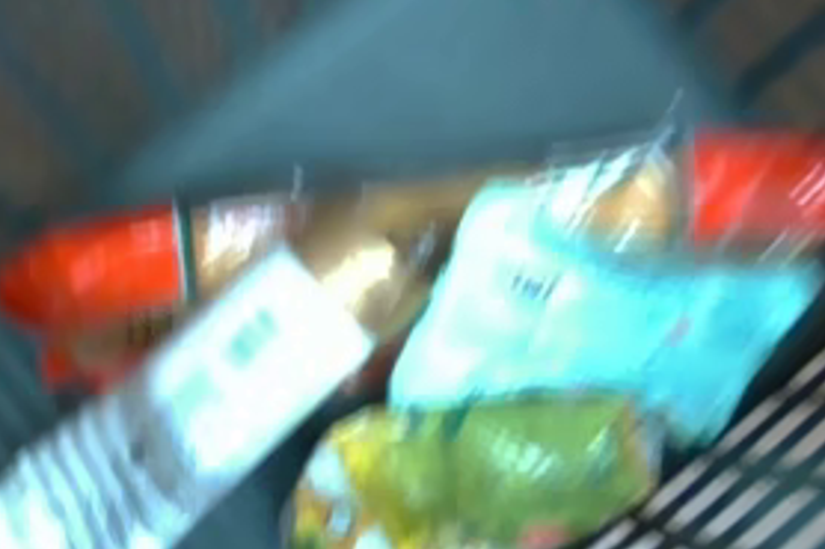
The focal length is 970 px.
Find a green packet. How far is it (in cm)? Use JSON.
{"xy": [443, 491], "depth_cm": 34.6}
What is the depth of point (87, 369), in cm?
35.5
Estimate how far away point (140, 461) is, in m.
0.333
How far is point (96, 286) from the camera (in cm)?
33.8
